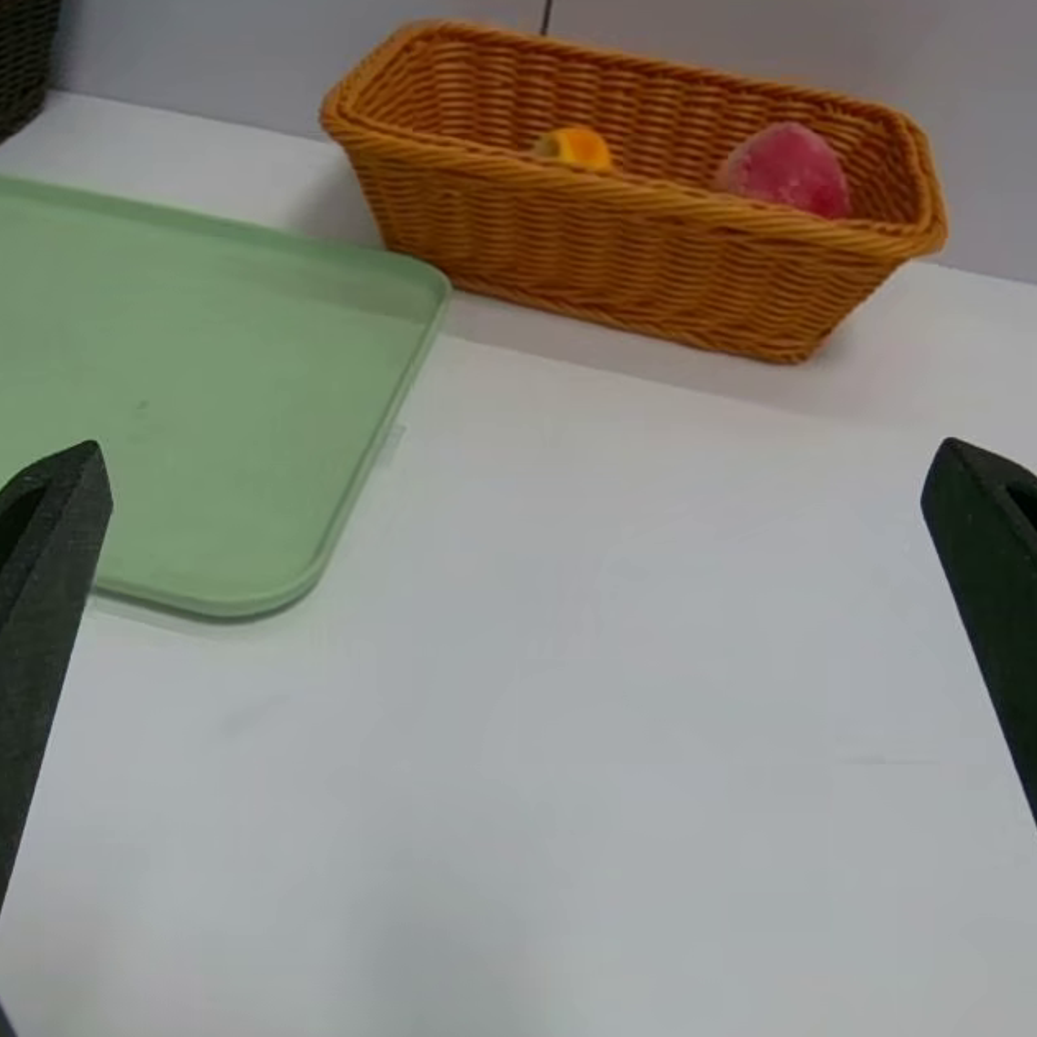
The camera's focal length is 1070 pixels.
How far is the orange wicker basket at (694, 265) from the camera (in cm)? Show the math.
Actual span ≈ 26.9 cm
Edges: (327, 132), (928, 252)
Apparent span = sqrt((928 - 327)^2 + (252 - 132)^2) = 613 px
Depth = focal length * actual span / apparent span = 1070 * 26.9 / 613 = 47.0 cm
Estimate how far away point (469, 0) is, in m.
0.622
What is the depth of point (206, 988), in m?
0.269
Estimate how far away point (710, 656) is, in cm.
37.5
